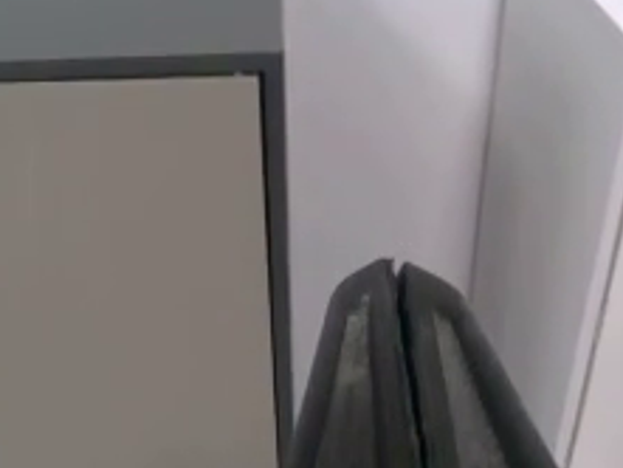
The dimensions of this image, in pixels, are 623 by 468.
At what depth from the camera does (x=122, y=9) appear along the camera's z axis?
0.510 m

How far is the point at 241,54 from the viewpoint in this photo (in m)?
0.453

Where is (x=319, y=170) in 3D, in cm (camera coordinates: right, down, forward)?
(0.6, -5.1, 79.5)

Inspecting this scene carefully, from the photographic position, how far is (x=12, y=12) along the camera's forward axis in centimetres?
51.0

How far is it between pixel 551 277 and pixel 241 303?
0.695 feet

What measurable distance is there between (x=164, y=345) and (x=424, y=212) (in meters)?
0.346

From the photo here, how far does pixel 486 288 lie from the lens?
792mm

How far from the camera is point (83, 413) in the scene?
0.566 m

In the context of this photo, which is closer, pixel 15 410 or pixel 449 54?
pixel 15 410

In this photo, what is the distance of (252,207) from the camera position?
19.36 inches

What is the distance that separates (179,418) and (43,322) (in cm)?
10.3

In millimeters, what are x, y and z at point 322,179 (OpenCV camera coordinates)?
(9, -44, 800)

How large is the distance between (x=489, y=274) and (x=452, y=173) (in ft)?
0.303

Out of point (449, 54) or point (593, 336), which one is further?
point (449, 54)

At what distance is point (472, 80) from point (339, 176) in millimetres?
133

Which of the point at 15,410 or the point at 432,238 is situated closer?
the point at 15,410

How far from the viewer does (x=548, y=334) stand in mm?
616

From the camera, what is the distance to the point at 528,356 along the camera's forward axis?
663mm

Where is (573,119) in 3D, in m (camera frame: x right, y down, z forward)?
(0.154, -0.066, 0.560)

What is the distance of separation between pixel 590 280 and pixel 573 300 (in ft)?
0.098

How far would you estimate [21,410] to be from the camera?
563mm
